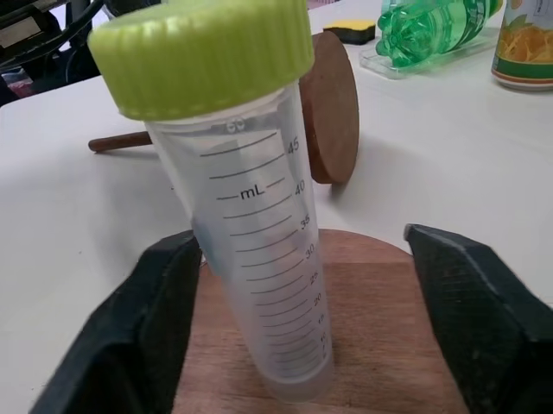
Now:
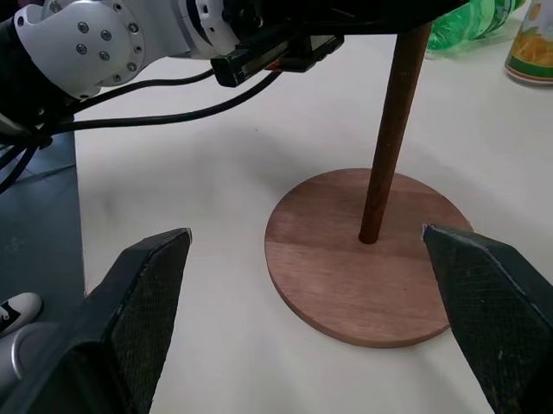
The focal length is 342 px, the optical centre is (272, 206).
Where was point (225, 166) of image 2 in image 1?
[111, 244]
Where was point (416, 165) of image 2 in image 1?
[384, 215]
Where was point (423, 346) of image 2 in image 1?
out of view
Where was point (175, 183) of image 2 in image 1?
[37, 276]
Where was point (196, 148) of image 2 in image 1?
[84, 221]
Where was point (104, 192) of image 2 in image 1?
out of view
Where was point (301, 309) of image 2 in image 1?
out of view
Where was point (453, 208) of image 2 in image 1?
hidden
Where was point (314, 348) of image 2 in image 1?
out of view
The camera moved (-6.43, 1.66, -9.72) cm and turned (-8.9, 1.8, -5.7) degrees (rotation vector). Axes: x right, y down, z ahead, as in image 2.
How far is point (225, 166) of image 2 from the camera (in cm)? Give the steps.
Same point in image 1: (111, 244)
Lens distortion: small
Without the rotation = (111, 244) rotated by (8.9, -1.8, 5.7) degrees = (98, 174)
Parallax in x = 98 - 225 = -127 px
Pixels from centre = 98 - 272 = -174 px
Depth = (focal length · move right - pixels from centre · move ahead) / parallax = (342 · (-6.43) - (-174) · (-9.72)) / (-127) = (-2199.06 - 1691.28) / (-127) = -3890.34 / (-127) = 30.6 cm
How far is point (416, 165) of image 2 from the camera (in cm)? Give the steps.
Same point in image 1: (384, 215)
Lens distortion: small
Without the rotation = (384, 215) rotated by (8.9, -1.8, 5.7) degrees = (374, 172)
Parallax in x = 374 - 416 = -42 px
Pixels from centre = 374 - 272 = 102 px
Depth = (focal length · move right - pixels from centre · move ahead) / parallax = (342 · (-6.43) - 102 · (-9.72)) / (-42) = (-2199.06 - (-991.44)) / (-42) = -1207.62 / (-42) = 28.8 cm
